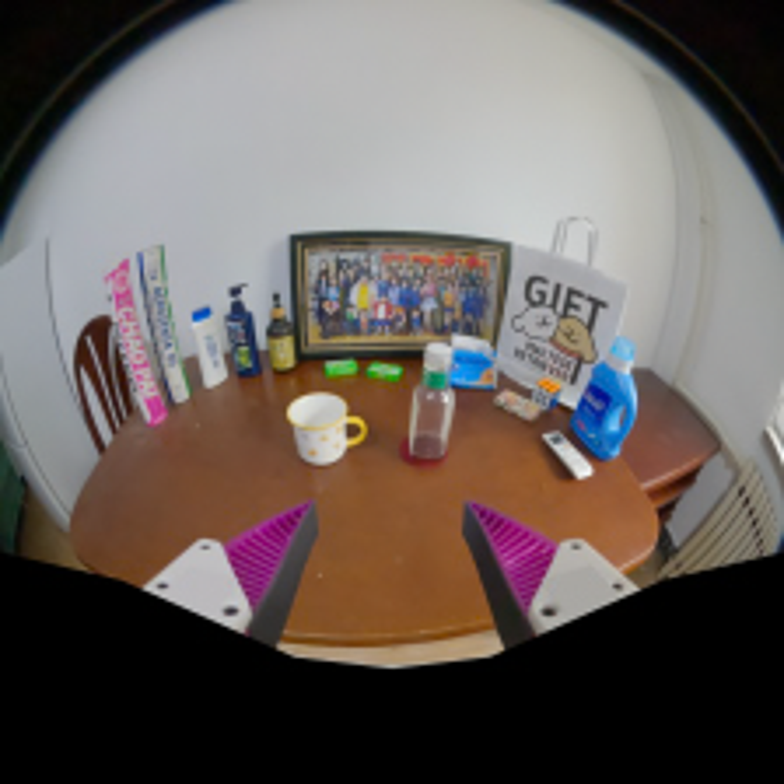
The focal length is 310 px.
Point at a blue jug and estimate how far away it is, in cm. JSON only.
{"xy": [607, 400], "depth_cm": 49.6}
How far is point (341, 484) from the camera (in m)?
0.47
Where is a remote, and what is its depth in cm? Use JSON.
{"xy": [568, 453], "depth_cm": 51.4}
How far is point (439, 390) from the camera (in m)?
0.44
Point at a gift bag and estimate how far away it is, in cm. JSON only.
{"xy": [565, 313], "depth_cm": 60.7}
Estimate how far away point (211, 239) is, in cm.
67.3
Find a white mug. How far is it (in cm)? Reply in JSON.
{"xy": [323, 428], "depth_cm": 45.7}
